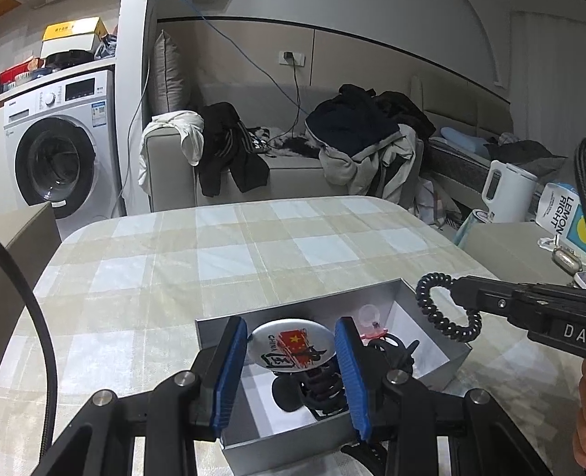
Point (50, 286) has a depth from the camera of 27.3 centimeters.
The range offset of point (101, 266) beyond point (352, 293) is 10.2 centimeters.
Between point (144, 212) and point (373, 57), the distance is 186.9 centimeters.
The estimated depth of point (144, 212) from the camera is 120.9 centimeters.
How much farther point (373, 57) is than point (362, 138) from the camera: 49.2 centimeters.
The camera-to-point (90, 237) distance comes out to 38.9 centimeters.
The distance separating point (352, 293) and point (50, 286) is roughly 38.0 centimeters.
